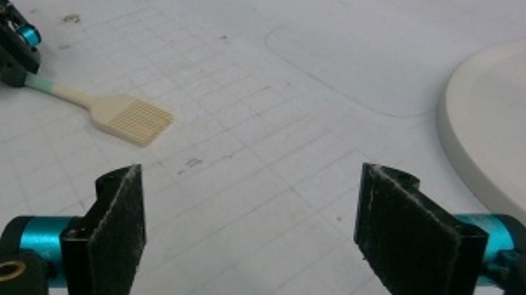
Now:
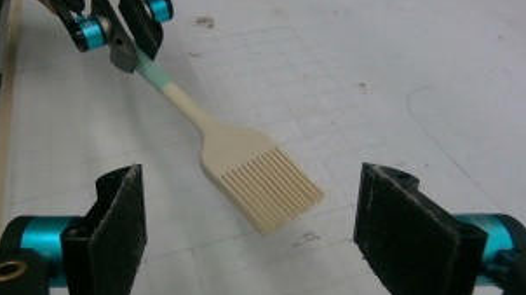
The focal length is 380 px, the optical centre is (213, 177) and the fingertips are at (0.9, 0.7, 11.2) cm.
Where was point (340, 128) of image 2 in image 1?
[209, 73]
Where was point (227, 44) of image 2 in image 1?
[95, 32]
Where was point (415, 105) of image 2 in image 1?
[272, 42]
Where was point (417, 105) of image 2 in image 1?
[274, 42]
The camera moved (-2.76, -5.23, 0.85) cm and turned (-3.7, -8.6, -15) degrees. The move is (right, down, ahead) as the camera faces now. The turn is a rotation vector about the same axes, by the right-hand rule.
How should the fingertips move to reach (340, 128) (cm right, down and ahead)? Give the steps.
Match in image 1: (209, 73)
Lens distortion: small
Without the rotation = (209, 73) rotated by (3.7, 8.6, 15) degrees = (298, 55)
Disparity in y = 55 - 128 = -73 px
Pixels from centre = 55 - 177 = -122 px
Depth = (focal length · move down - pixels from centre · move ahead) / disparity = (380 · (-5.23) - (-122) · 0.85) / (-73) = (-1987.4 - (-103.7)) / (-73) = -1883.7 / (-73) = 25.8 cm
Right of the camera = (x - centre x) · depth / focal length = (340 - 213) · 25.8 / 380 = 8.6 cm
Down from the camera = (y - centre y) · depth / focal length = (128 - 177) · 25.8 / 380 = -3.3 cm
Offset = (right, down, depth) - fingertips = (8.6, -3.3, 25.8) - (0.9, 0.7, 11.2) = (7.7, -4.0, 14.6) cm
Between the fingers? no
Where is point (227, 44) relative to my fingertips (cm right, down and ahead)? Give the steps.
Match in image 1: (95, 32)
Lens distortion: small
Without the rotation = (95, 32) rotated by (3.7, 8.6, 15) degrees = (196, -11)
Disparity in y = -11 - 44 = -55 px
Pixels from centre = -11 - 177 = -188 px
Depth = (focal length · move down - pixels from centre · move ahead) / disparity = (380 · (-5.23) - (-188) · 0.85) / (-55) = (-1987.4 - (-159.8)) / (-55) = -1827.6 / (-55) = 33.2 cm
Right of the camera = (x - centre x) · depth / focal length = (227 - 213) · 33.2 / 380 = 1.2 cm
Down from the camera = (y - centre y) · depth / focal length = (44 - 177) · 33.2 / 380 = -11.6 cm
Offset = (right, down, depth) - fingertips = (1.2, -11.6, 33.2) - (0.9, 0.7, 11.2) = (0.3, -12.3, 22.0) cm
Between the fingers? no
